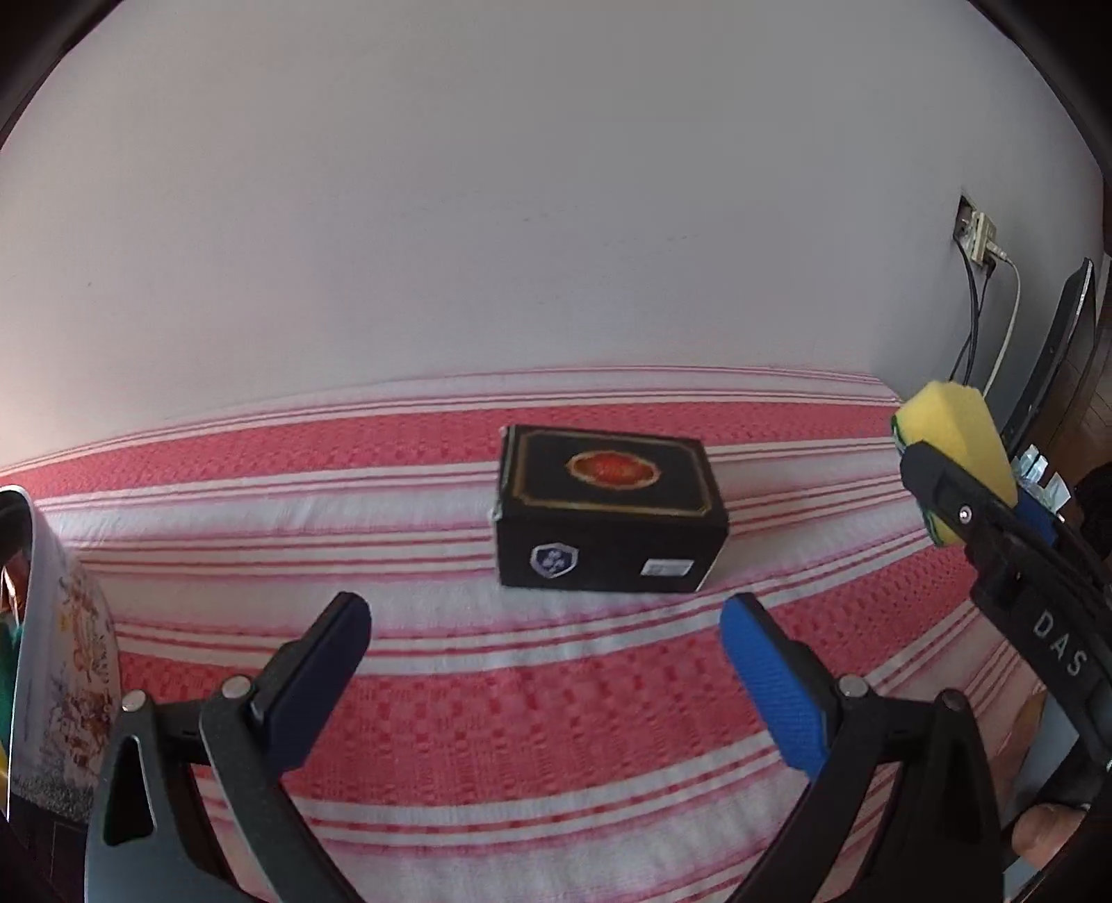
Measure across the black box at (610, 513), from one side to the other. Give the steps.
Physical size: about 6.6 cm
Edge pixels: (606, 590), (616, 433)
Apparent size = sqrt((616 - 606)^2 + (590 - 433)^2) = 157 px
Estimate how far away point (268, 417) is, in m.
0.250
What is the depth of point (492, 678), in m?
0.145
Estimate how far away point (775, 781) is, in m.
0.113
